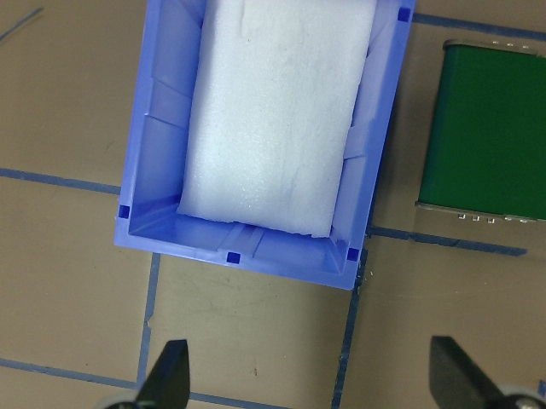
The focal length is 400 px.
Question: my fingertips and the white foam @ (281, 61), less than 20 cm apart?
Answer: no

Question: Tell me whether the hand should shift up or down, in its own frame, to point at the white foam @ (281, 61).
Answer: up

